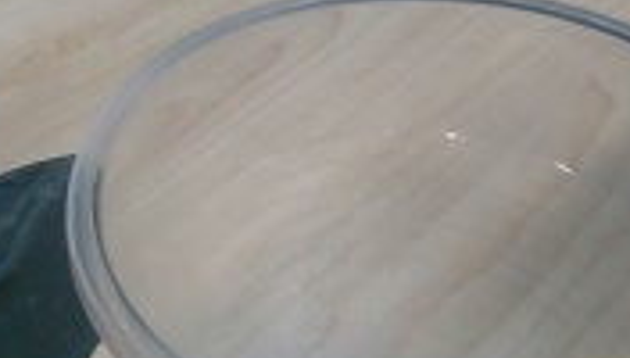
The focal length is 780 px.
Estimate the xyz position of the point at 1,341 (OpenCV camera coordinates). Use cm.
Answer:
(-3.1, 1.6, 7.5)

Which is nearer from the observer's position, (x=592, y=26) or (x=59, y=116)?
(x=592, y=26)

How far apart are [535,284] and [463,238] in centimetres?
2.1

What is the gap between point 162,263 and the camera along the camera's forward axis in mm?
115

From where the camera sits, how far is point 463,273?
18.9 cm

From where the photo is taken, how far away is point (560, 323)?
177 mm

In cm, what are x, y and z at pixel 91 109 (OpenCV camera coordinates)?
(-7.1, -2.2, 24.7)

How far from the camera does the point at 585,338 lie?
6.86 inches

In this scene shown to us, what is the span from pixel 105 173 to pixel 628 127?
0.245ft

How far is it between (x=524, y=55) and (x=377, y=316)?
78 mm

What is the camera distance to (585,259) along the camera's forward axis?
0.620 ft

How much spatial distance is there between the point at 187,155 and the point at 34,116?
0.145m

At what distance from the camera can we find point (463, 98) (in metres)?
0.137

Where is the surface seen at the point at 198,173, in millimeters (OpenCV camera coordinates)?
(-18, -1, 123)

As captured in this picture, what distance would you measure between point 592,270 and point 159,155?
121mm

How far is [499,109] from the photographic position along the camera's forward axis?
0.134 m

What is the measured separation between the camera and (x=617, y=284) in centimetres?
18.4

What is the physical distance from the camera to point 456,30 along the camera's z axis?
129mm
